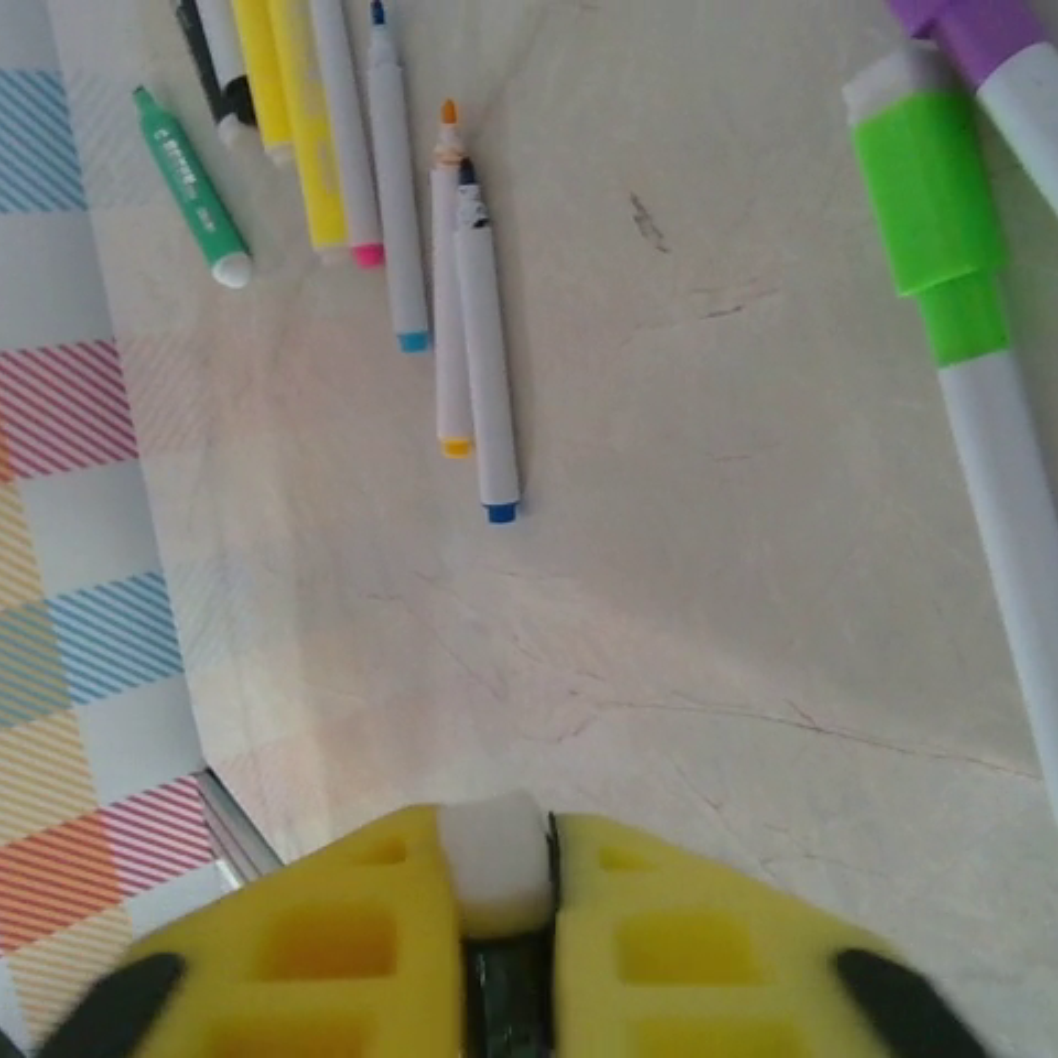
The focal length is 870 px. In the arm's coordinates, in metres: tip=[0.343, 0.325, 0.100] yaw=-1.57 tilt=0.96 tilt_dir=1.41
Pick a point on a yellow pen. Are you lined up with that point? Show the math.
Yellow pen: pixel (270, 126)
Where the gripper would land if lowered straight down: (937, 645)
Offset right in the picture ~ -0.214 m
Offset up in the picture ~ 0.096 m
Picture right, in the arm's axes = (cos(yaw), sin(yaw)) = (cos(-1.57), sin(-1.57)) = (0.001, -1.000)
Picture up, in the arm's axes = (-sin(yaw), cos(yaw)) = (1.000, 0.001)
Move = offset right * picture right + offset up * picture up = -0.214 * (0.001, -1.000) + 0.096 * (1.000, 0.001) = (0.096, 0.214) m
New position = tip + move = (0.343, 0.325) + (0.096, 0.214) = (0.439, 0.539) m
Length of the move = sqrt(0.096**2 + 0.214**2) = 0.235 m
Lined up (within 0.02 m)? 0.235 >= 0.02, so no
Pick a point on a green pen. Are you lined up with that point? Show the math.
Green pen: pixel (911, 111)
Where the gripper would land if lowered straight down: (937, 645)
Offset right in the picture ~ -0.007 m
Offset up in the picture ~ 0.078 m
Picture right, in the arm's axes = (cos(yaw), sin(yaw)) = (cos(-1.57), sin(-1.57)) = (0.001, -1.000)
Picture up, in the arm's axes = (-sin(yaw), cos(yaw)) = (1.000, 0.001)
Move = offset right * picture right + offset up * picture up = -0.007 * (0.001, -1.000) + 0.078 * (1.000, 0.001) = (0.078, 0.007) m
New position = tip + move = (0.343, 0.325) + (0.078, 0.007) = (0.421, 0.332) m
Length of the move = sqrt(0.078**2 + 0.007**2) = 0.078 m
Lined up (within 0.02 m)? 0.078 >= 0.02, so no
